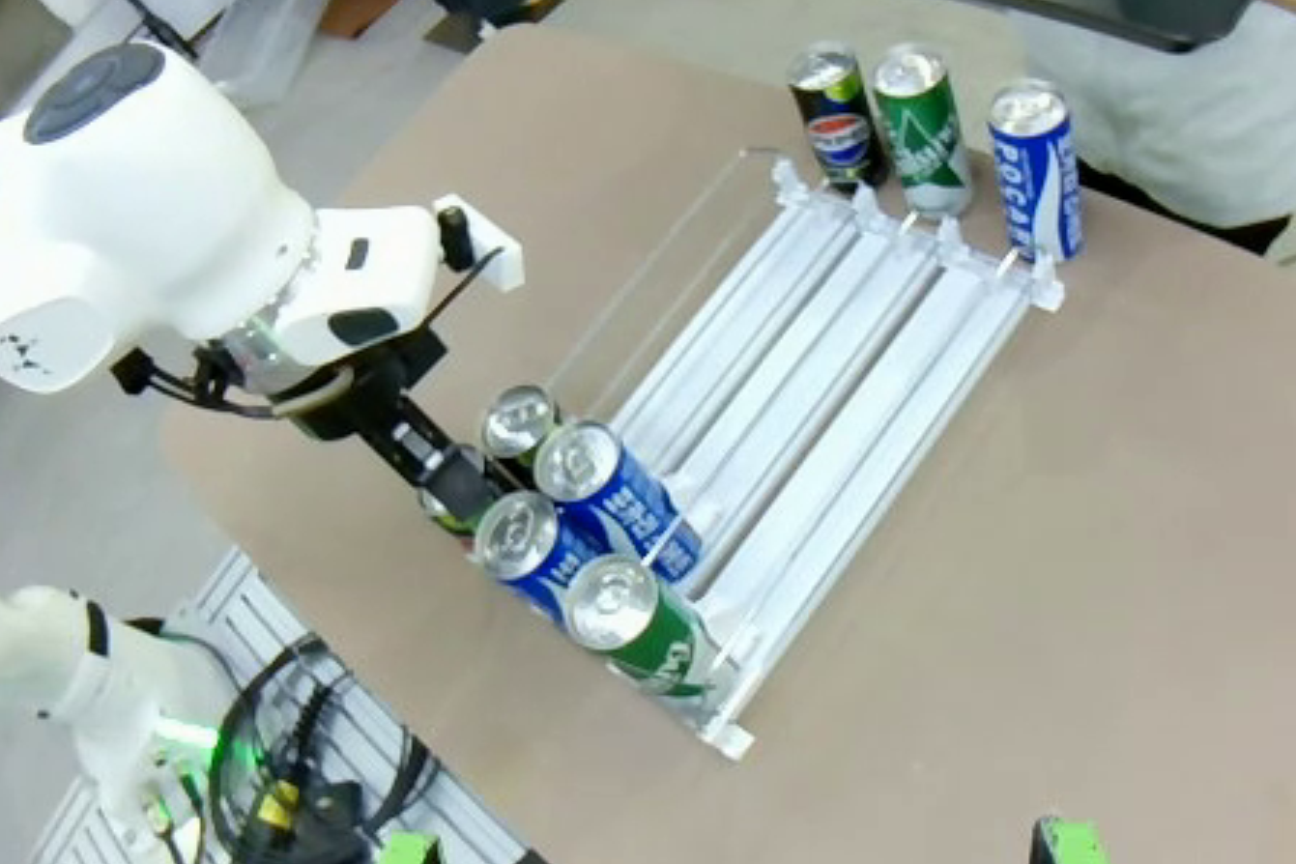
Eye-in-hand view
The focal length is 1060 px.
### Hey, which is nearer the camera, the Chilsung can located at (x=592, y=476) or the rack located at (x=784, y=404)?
That would be the Chilsung can.

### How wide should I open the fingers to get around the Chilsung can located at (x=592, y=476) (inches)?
The Chilsung can located at (x=592, y=476): about 1.8 inches.

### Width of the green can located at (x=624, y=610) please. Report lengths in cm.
About 5.1 centimetres across.

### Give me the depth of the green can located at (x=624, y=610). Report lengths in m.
The camera is 0.528 metres from the green can located at (x=624, y=610).

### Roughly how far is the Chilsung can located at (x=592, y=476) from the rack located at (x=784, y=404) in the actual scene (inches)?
That's roughly 7.5 inches.

